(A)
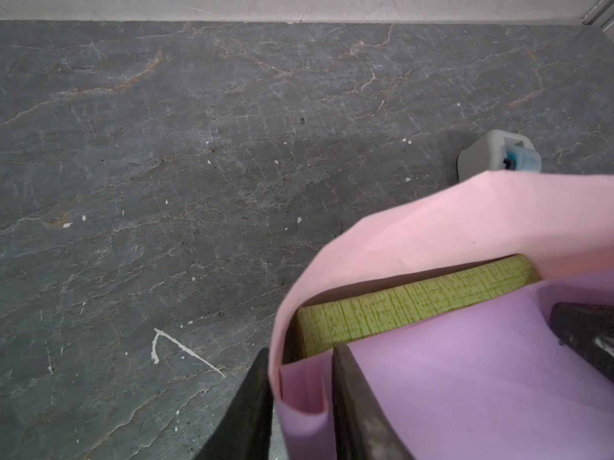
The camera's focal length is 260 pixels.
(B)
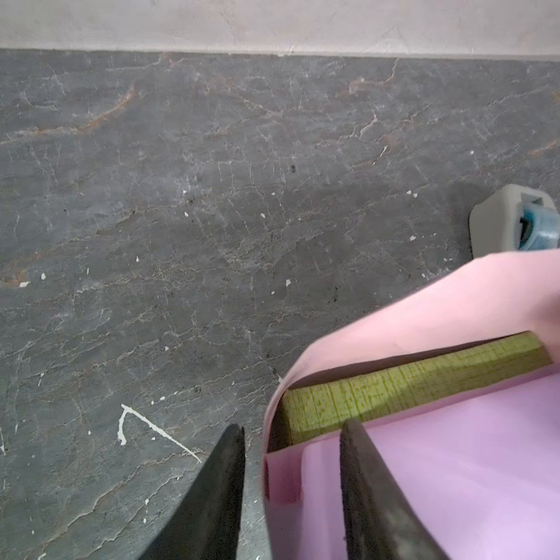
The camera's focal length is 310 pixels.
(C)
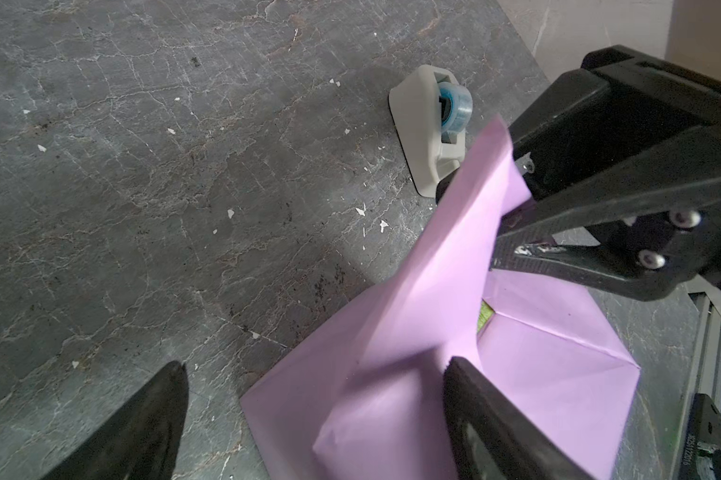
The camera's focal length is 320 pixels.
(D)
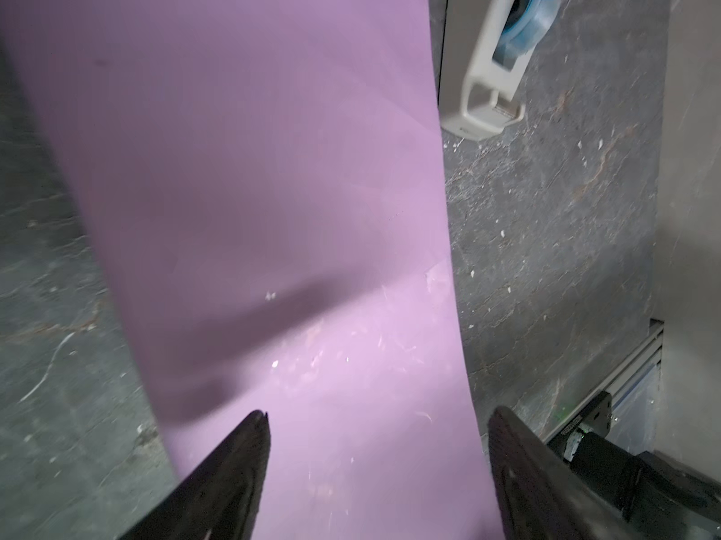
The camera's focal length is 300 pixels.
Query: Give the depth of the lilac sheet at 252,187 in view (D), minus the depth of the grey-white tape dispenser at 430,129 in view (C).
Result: -0.200 m
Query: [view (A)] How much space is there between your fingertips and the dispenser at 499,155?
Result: 0.286 m
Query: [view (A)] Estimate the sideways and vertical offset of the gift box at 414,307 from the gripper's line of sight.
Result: right by 0.051 m; up by 0.002 m
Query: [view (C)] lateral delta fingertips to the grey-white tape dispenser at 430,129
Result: right by 0.110 m
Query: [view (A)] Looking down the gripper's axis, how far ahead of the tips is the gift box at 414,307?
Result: 0.024 m
